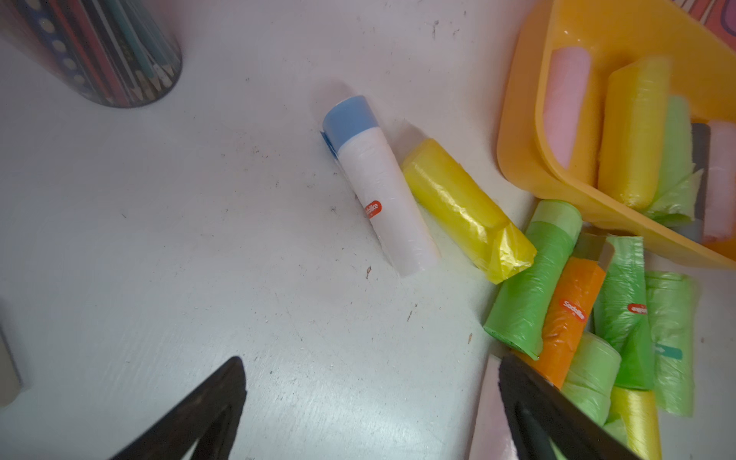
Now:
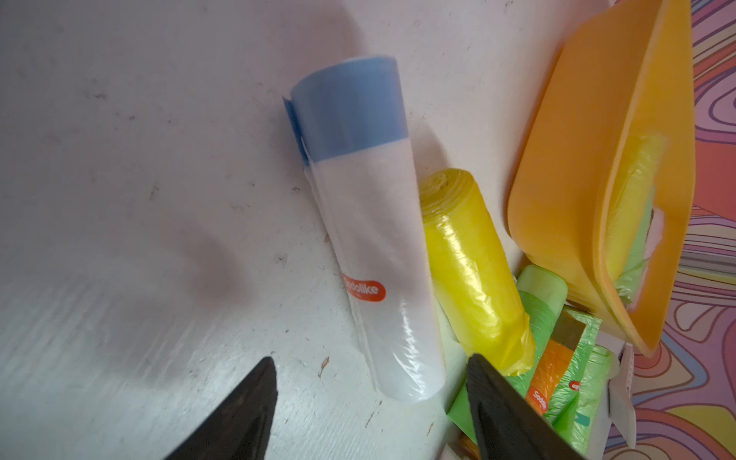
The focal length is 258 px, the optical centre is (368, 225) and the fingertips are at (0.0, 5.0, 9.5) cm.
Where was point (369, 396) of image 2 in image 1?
[406, 299]
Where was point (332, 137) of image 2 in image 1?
[340, 140]
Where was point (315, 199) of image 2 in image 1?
[345, 176]
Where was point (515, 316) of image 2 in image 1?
[494, 222]
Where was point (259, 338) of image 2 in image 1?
[328, 251]
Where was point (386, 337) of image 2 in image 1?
[390, 233]
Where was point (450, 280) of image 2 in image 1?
[435, 203]
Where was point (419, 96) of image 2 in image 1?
[398, 108]
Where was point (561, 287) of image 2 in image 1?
[568, 209]
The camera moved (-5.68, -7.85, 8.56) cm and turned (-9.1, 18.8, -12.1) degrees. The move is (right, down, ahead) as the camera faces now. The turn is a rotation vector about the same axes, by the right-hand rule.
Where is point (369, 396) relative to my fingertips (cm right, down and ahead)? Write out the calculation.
Match in image 1: (406, 299)
Lens distortion: small
Corrected for the turn = (406, 299) rotated by (9.1, -18.8, 12.1) degrees = (309, 254)
Disparity in y = 254 - 396 = -142 px
Pixels from centre = 254 - 225 = 29 px
Depth = (focal length · move down - pixels from centre · move ahead) / disparity = (258 · (-7.85) - 29 · 8.56) / (-142) = (-2025.3 - 248.24) / (-142) = -2273.54 / (-142) = 16.0 cm
Right of the camera ≈ 0.0 cm
Down from the camera ≈ 9.9 cm
From the fingertips = (right, down, depth) - fingertips = (0.0, 9.9, 16.0) - (0.0, 5.0, 9.5) = (0.0, 4.9, 6.5) cm
Between the fingers? no
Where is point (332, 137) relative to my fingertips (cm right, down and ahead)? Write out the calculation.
Match in image 1: (340, 140)
Lens distortion: small
Corrected for the turn = (340, 140) rotated by (9.1, -18.8, 12.1) degrees = (270, 67)
Disparity in y = 67 - 137 = -70 px
Pixels from centre = 67 - 225 = -158 px
Depth = (focal length · move down - pixels from centre · move ahead) / disparity = (258 · (-7.85) - (-158) · 8.56) / (-70) = (-2025.3 - (-1352.48)) / (-70) = -672.82 / (-70) = 9.6 cm
Right of the camera ≈ -1.4 cm
Down from the camera ≈ -3.1 cm
From the fingertips = (right, down, depth) - fingertips = (-1.4, -3.1, 9.6) - (0.0, 5.0, 9.5) = (-1.4, -8.1, 0.1) cm
Between the fingers? no
